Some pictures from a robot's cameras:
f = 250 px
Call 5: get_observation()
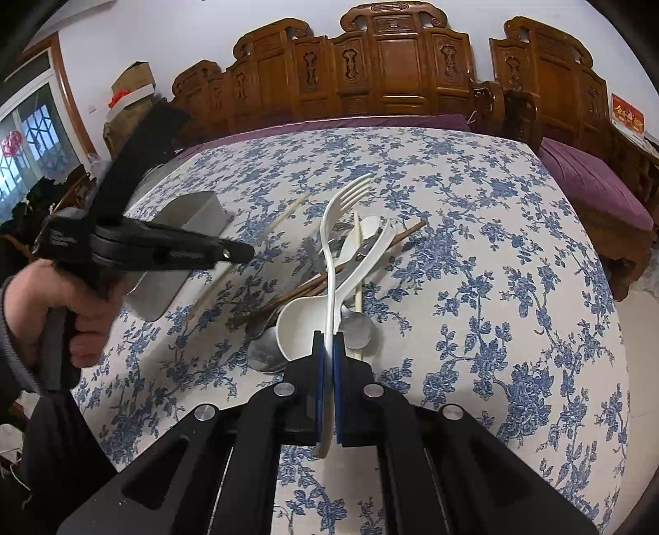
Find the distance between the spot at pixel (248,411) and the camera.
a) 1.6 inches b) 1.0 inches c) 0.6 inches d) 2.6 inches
d) 2.6 inches

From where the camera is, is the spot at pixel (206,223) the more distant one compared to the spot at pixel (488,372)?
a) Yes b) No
a) Yes

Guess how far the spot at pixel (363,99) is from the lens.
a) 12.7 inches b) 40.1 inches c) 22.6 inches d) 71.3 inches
b) 40.1 inches

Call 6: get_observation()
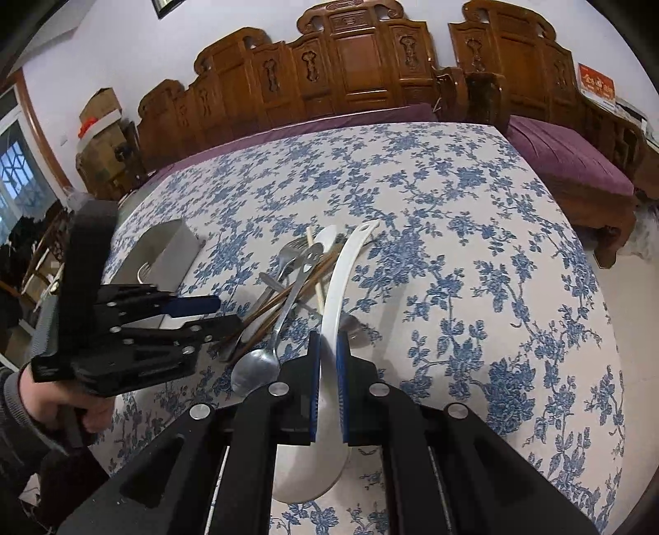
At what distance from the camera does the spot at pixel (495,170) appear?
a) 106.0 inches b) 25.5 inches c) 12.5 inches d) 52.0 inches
c) 12.5 inches

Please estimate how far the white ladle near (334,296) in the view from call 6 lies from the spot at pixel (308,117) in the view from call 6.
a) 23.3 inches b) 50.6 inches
b) 50.6 inches

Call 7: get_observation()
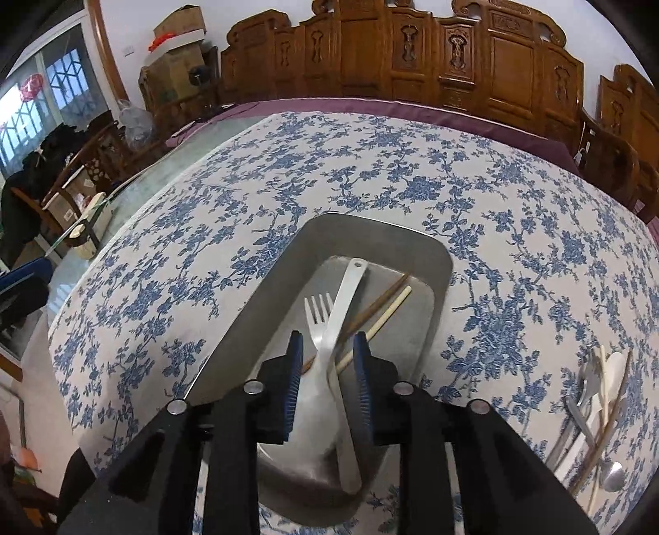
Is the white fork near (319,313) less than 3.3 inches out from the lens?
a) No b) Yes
a) No

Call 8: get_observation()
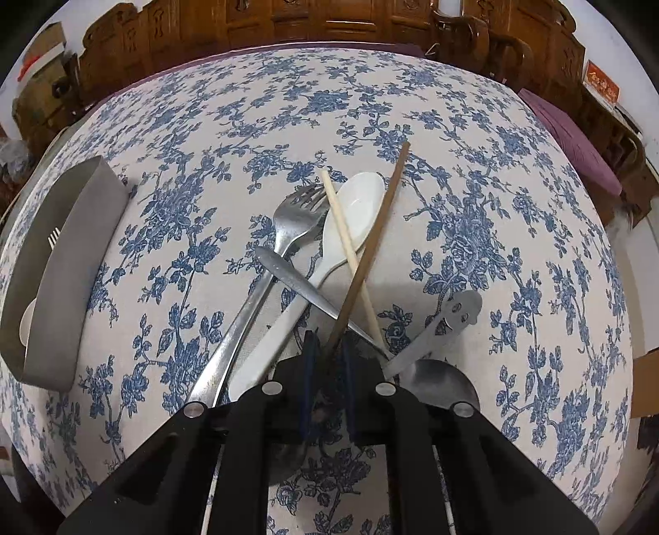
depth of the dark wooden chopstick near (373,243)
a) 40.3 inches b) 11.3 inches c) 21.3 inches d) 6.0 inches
d) 6.0 inches

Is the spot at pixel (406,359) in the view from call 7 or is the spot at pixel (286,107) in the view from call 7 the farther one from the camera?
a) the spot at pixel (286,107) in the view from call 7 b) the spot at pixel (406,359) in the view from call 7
a) the spot at pixel (286,107) in the view from call 7

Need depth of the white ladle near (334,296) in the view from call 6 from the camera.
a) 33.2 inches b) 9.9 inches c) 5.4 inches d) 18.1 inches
c) 5.4 inches

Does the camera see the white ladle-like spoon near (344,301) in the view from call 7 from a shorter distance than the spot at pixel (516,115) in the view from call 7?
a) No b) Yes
b) Yes

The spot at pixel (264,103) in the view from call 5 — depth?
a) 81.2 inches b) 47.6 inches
b) 47.6 inches

